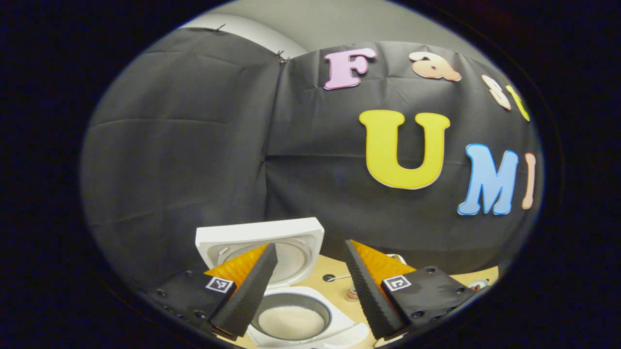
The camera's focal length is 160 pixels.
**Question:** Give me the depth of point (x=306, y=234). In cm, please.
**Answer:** 28.3

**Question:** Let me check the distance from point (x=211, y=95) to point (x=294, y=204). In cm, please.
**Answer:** 76.8

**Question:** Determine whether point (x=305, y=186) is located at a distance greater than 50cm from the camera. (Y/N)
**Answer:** Y

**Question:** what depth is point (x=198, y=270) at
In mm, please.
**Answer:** 465

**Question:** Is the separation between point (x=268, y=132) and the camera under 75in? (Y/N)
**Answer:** Y

